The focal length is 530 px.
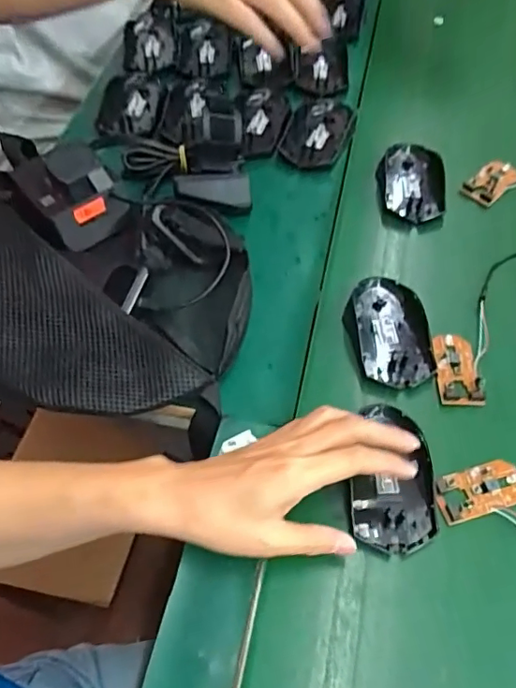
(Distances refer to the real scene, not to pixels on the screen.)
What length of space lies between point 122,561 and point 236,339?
0.39m

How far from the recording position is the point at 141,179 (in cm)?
56.8

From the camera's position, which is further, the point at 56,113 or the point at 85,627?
the point at 56,113

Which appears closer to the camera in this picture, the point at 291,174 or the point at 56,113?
the point at 291,174

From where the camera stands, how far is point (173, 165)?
0.56 m

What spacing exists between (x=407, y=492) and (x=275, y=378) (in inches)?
5.42

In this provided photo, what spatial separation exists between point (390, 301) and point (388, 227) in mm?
107

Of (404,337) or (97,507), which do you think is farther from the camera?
(404,337)

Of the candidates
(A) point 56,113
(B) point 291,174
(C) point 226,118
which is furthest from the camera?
(A) point 56,113

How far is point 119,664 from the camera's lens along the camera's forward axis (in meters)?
0.48

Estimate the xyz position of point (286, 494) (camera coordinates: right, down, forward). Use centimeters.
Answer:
(1.7, 9.1, 30.2)

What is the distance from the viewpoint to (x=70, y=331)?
16.48 inches

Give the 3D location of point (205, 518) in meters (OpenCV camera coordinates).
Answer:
(-0.031, 0.104, 0.300)

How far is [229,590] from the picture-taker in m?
0.32

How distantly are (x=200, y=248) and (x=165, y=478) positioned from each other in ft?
0.78

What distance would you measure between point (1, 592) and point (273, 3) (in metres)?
0.69

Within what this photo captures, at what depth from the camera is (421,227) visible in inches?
21.43

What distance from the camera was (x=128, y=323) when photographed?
1.387ft

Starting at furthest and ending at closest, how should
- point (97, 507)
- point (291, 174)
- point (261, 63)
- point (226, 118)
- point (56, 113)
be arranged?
point (56, 113) > point (261, 63) > point (291, 174) > point (226, 118) > point (97, 507)

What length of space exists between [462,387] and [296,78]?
431 millimetres

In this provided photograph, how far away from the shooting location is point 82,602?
0.62 metres

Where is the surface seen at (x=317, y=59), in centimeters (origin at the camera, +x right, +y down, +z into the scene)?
(7.3, -31.8, 67.7)

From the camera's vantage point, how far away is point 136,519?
303 millimetres
